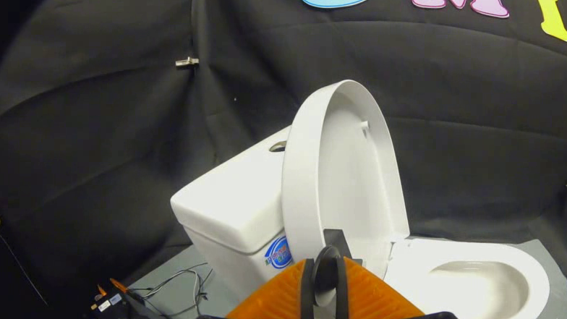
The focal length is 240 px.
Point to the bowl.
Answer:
[472, 290]

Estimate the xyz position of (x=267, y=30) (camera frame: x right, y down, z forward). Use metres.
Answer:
(-0.082, -0.553, 0.768)

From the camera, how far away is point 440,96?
59.6cm

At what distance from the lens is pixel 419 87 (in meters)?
0.621

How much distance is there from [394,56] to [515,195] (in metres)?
0.751

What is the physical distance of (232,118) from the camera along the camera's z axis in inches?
40.00

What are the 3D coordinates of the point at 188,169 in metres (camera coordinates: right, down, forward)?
(-0.438, 0.049, 1.027)

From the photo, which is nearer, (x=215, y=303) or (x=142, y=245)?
(x=215, y=303)

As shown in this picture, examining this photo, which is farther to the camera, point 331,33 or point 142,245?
point 142,245

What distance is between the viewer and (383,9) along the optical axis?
0.564 m

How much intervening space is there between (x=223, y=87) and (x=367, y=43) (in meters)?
0.619

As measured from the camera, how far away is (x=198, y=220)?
195 mm

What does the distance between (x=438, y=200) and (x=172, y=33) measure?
1.332 m

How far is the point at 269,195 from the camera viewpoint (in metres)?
0.193

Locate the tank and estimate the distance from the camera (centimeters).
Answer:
(233, 200), 19.9 centimeters

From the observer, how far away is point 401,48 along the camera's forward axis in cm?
59.6

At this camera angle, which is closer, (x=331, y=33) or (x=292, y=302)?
(x=292, y=302)

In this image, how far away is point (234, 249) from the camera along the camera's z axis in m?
0.181

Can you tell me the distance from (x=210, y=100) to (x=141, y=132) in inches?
13.47
